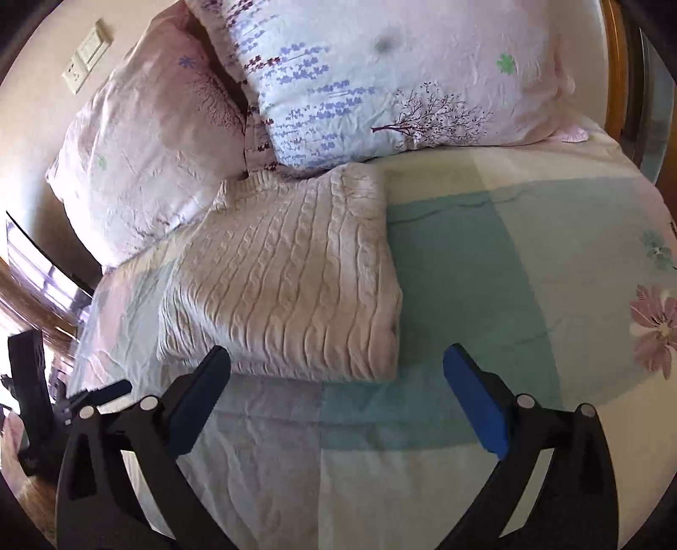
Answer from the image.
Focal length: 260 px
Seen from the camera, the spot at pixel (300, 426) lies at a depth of 169 millimetres.
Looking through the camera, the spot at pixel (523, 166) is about 214 millimetres away.
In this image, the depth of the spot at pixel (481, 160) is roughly 238 millimetres.
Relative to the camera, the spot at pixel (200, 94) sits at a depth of 239 millimetres.
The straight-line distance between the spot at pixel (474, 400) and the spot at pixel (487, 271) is 135 millimetres.
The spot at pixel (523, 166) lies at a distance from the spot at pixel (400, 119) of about 148 millimetres.
